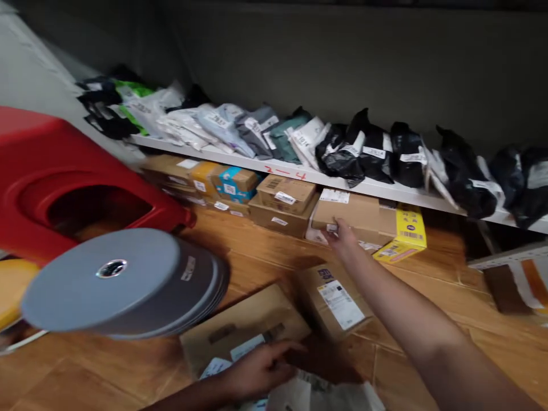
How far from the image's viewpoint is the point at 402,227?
50.5 cm

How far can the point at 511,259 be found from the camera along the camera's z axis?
49.6cm

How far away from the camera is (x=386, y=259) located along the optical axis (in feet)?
1.947

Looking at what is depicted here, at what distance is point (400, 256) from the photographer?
0.550 meters

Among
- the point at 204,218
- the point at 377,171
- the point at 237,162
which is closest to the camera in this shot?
the point at 377,171

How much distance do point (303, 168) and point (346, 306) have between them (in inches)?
20.55

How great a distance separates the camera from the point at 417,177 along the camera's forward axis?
40.1 centimetres

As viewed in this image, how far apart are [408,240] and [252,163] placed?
567mm

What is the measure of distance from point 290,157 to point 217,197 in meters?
0.382

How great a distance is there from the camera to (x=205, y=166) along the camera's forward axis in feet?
2.150

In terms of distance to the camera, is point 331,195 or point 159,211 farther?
point 159,211

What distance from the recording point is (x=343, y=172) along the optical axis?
1.487ft

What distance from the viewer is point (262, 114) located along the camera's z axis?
49.5 centimetres

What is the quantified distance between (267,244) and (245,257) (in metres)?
0.100

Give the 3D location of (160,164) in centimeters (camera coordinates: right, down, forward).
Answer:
(-42.6, -21.0, 74.6)

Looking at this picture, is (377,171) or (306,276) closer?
(377,171)

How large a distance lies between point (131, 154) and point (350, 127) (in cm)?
87.4

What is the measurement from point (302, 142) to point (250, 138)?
0.144m

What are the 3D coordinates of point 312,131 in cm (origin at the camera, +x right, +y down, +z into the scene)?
(10.9, -27.4, 48.4)

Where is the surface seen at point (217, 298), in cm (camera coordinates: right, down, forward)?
(-16.0, 35.8, 55.0)

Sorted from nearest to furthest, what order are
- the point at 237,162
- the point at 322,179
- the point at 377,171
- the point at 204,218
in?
the point at 377,171 → the point at 322,179 → the point at 237,162 → the point at 204,218

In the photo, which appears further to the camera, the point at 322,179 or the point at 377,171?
the point at 322,179

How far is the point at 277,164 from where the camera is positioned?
0.547 metres
